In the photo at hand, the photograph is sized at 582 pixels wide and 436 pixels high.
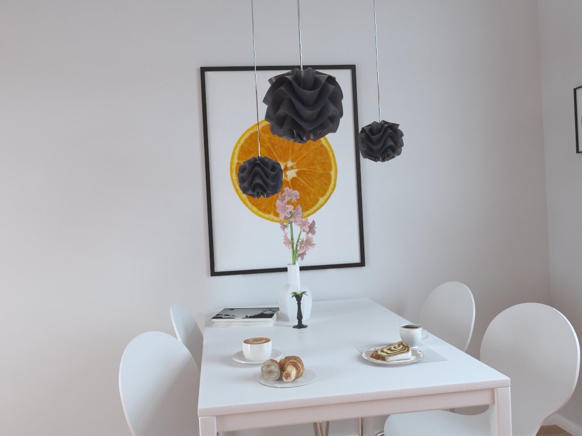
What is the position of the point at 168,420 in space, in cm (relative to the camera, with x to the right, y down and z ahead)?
(-34, 67, 161)

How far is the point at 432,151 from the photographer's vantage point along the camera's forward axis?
2687 millimetres

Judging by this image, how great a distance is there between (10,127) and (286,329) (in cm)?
164

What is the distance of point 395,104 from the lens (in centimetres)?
266

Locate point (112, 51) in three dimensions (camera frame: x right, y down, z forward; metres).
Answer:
(-0.80, -0.79, 2.48)

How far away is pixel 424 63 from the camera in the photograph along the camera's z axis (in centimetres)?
268

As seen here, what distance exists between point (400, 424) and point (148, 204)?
1.52 metres

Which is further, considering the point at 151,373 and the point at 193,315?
the point at 193,315

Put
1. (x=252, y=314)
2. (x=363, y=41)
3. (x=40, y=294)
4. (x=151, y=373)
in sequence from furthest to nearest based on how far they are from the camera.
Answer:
(x=363, y=41) → (x=40, y=294) → (x=252, y=314) → (x=151, y=373)

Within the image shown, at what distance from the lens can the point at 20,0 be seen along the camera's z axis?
2430mm

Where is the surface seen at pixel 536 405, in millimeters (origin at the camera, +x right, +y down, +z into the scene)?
(880, 654, 1702)

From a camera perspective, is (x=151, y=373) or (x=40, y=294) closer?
(x=151, y=373)

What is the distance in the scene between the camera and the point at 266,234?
257 centimetres

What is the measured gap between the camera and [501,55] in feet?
8.97

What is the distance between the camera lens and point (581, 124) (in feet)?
8.09

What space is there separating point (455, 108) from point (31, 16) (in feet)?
7.21

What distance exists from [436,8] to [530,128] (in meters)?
0.83

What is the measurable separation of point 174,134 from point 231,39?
563 millimetres

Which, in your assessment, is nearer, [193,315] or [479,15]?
[193,315]

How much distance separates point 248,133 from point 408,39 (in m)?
0.99

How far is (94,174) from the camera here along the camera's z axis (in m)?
2.47

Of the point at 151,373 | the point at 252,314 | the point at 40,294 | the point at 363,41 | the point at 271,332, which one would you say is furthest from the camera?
the point at 363,41

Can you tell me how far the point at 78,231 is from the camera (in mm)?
2466
